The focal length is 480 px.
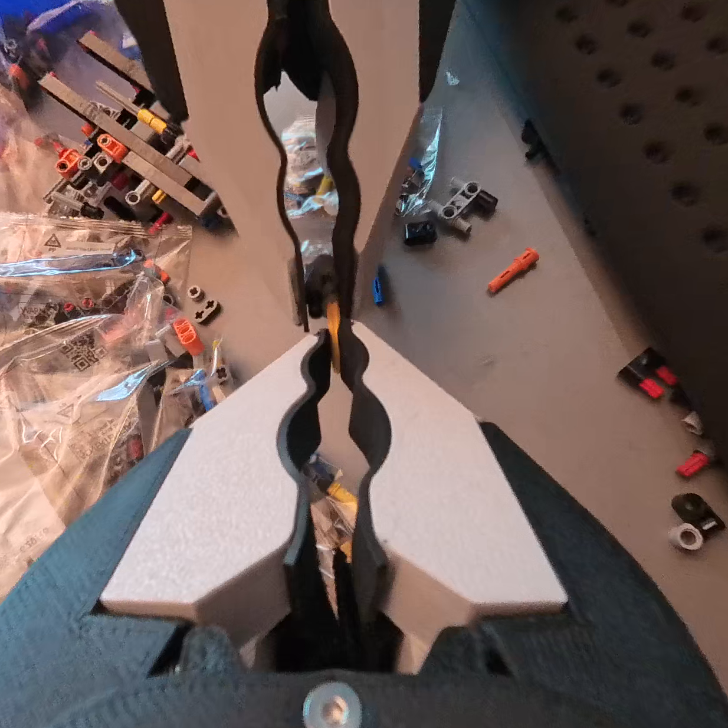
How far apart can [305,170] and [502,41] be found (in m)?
0.115

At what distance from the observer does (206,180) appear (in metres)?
0.246

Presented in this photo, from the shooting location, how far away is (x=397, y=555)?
69mm

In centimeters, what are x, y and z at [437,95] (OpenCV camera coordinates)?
(3.8, -14.2, 26.0)

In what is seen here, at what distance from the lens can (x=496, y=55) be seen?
25.8 centimetres

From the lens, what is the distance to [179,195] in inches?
9.56

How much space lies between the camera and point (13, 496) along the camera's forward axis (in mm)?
183

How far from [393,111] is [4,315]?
21.6 cm

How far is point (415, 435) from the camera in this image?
0.093 metres

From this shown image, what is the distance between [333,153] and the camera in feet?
0.463

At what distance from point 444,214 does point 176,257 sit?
0.142m

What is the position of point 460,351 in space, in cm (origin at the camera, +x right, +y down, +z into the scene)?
(4.1, -0.5, 21.1)

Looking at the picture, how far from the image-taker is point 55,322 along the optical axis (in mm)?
235

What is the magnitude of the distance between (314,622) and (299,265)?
0.128 m

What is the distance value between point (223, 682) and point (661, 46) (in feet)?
0.912

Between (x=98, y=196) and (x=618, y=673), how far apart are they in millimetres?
319

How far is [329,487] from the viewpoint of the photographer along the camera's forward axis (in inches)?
7.28

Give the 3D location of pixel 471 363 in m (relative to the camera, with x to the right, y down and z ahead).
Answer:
(0.046, 0.000, 0.208)
